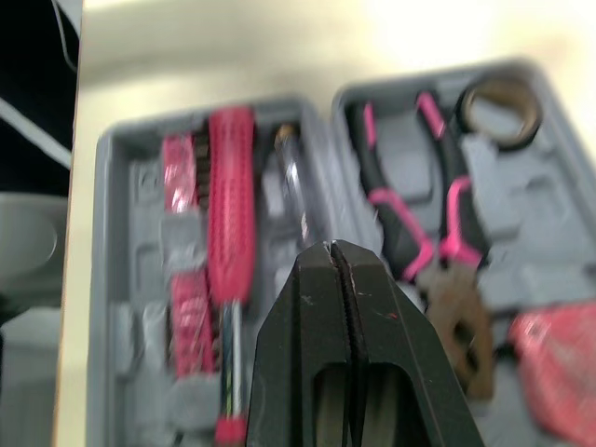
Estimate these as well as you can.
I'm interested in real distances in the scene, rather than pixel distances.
how far the spot at [456, 271] from the spot at [367, 318]
A rough figure will do.
11 cm
I need to know if the spot at [306, 212] is closer than 30 cm to the camera. Write 1 for yes and 0 for no.
1
Give the depth of the spot at [367, 318] relative to the camera. A rough figure will do.
6 cm
At what distance from the camera does the spot at [198, 257] appear? A rough figure will do.
17 cm
Camera-to-spot at [134, 247] range? A rough figure will do.
18 cm
